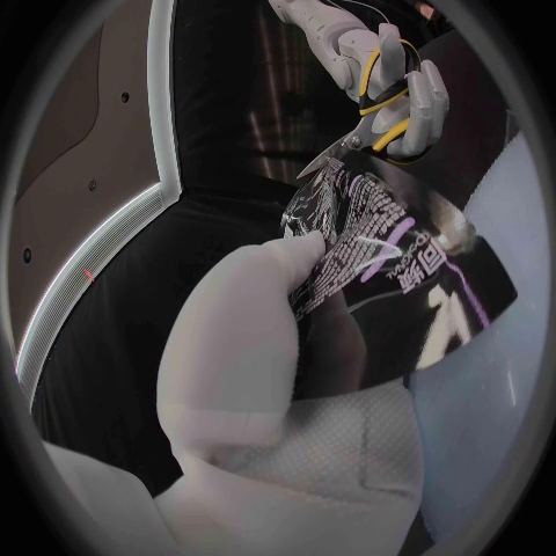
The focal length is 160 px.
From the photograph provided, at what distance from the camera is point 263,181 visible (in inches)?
41.64

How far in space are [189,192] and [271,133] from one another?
35.33 inches

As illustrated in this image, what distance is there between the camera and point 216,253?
2.925 ft

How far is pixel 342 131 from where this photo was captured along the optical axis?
0.722 meters

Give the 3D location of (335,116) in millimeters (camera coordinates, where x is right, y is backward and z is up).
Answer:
(316, -689, 737)

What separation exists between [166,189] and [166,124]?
0.438 metres

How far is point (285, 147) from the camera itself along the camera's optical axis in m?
0.878

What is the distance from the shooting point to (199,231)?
39.46 inches

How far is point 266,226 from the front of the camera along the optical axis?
106.6 cm

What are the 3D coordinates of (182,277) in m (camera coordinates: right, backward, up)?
(-0.531, -0.764, 0.003)

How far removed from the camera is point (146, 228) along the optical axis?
0.972 m

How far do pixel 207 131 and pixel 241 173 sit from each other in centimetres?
36.8

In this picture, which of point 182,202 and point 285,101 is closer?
point 285,101

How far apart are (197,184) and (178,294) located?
0.899 m

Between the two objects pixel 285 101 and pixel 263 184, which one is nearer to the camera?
pixel 285 101

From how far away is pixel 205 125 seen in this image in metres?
0.861

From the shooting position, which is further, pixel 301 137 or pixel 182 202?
pixel 182 202

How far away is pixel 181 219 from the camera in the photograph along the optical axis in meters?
1.073

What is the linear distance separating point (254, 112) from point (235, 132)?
0.566ft

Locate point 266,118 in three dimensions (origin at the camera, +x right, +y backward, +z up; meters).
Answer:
(-0.080, -0.793, 0.794)

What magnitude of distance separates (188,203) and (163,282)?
750 millimetres
